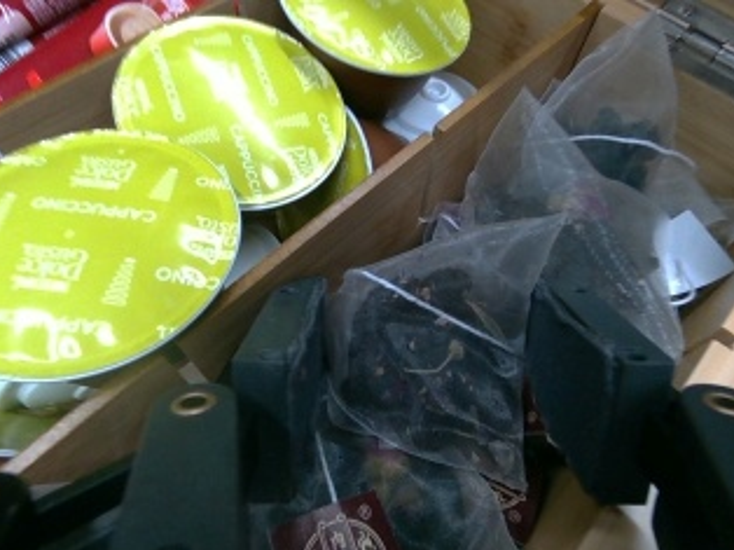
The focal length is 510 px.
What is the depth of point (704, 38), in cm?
13.1
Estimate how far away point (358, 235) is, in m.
0.11
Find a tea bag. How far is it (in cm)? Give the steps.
Location: (426, 310)
Edges: (416, 454), (449, 236)
Size in pixels = sqrt((449 - 416)**2 + (454 - 236)**2) = 220 px
Physical size ~ 4.1 cm
Distance from the camera = focal length * physical size / size in pixels = 510 * 4.1 / 220 = 9.5 cm
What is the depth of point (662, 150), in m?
0.12
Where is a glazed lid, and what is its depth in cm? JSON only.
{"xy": [71, 258], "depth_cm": 8.4}
